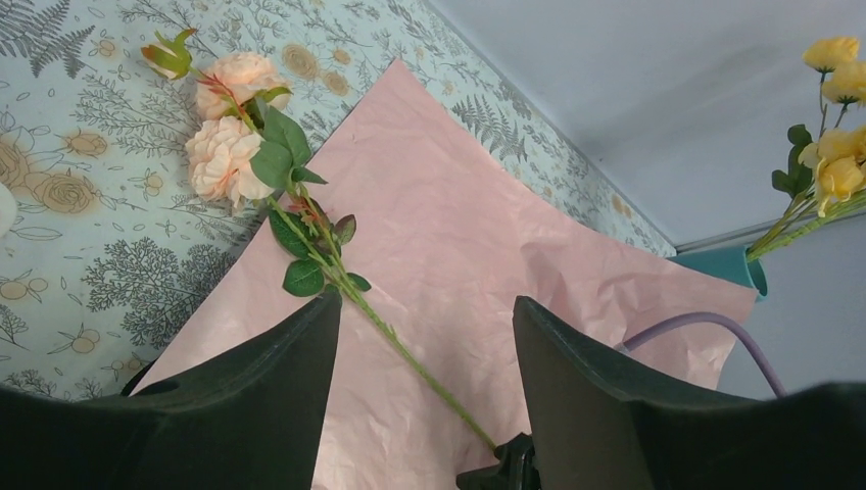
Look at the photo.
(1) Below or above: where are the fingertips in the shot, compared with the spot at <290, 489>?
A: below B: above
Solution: B
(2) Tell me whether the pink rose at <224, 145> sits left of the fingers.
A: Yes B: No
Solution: A
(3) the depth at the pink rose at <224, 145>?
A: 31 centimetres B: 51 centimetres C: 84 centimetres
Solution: A
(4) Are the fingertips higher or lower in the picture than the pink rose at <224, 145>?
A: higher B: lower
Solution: B
